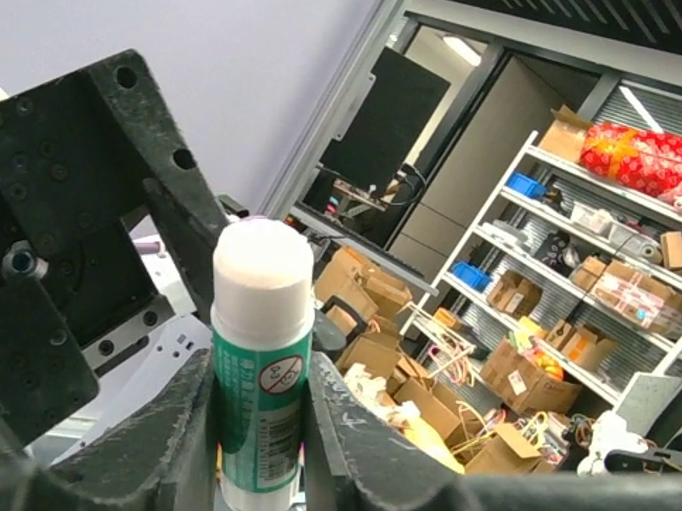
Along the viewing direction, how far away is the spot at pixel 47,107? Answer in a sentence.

The estimated depth of the spot at pixel 47,107 from the camera is 19.0 centimetres.

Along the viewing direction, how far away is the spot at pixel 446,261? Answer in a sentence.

The estimated depth of the spot at pixel 446,261 from the camera is 439.3 centimetres.

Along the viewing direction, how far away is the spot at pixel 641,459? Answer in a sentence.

The estimated depth of the spot at pixel 641,459 from the camera is 92.0 centimetres.

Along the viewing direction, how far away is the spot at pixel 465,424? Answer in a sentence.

The estimated depth of the spot at pixel 465,424 from the camera is 346.1 centimetres.

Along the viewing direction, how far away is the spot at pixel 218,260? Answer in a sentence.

The estimated depth of the spot at pixel 218,260 from the camera is 10.3 centimetres.

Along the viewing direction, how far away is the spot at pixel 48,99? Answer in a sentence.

The estimated depth of the spot at pixel 48,99 from the camera is 19.0 centimetres.

